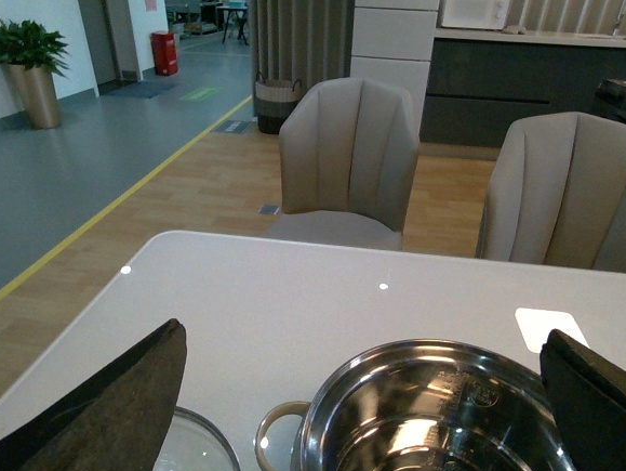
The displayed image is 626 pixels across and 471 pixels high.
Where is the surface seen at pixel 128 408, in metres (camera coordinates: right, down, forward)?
(-0.033, 0.030, 0.075)

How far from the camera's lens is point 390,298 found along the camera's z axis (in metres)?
0.69

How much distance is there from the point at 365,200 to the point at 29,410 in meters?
1.19

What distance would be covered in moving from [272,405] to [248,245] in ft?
1.25

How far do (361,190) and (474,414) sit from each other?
1169 mm

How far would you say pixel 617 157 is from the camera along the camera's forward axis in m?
1.07

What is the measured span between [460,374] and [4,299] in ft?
6.80

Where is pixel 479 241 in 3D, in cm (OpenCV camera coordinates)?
(44.4, 1.8, 113.9)

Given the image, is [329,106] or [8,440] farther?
[329,106]

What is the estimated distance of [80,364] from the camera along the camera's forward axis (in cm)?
55.9

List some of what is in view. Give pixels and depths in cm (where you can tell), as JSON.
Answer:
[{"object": "glass lid", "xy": [199, 463]}, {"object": "pot", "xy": [453, 388], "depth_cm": 38.0}, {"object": "desk", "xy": [302, 296], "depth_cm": 69.4}]

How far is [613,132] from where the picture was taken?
107.7cm

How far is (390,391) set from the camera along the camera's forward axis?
380 mm

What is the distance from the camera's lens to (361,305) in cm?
67.2

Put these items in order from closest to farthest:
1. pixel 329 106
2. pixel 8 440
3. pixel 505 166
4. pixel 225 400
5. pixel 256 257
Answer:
1. pixel 8 440
2. pixel 225 400
3. pixel 256 257
4. pixel 505 166
5. pixel 329 106

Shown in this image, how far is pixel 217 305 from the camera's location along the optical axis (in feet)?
2.20

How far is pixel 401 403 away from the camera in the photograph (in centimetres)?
38.8

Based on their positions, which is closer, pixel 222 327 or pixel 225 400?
pixel 225 400
